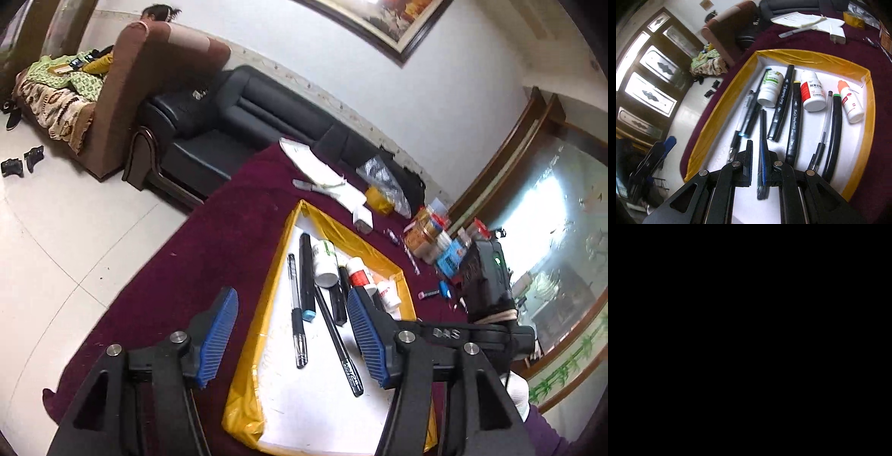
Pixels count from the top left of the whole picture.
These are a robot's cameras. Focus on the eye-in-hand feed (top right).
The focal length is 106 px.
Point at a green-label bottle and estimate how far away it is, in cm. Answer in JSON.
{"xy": [770, 89], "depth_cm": 15.1}
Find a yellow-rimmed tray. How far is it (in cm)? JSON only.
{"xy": [805, 56], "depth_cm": 14.1}
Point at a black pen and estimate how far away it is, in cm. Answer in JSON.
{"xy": [762, 124], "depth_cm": 16.0}
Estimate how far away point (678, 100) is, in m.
2.26
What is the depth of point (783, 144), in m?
0.14
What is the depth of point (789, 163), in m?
0.12
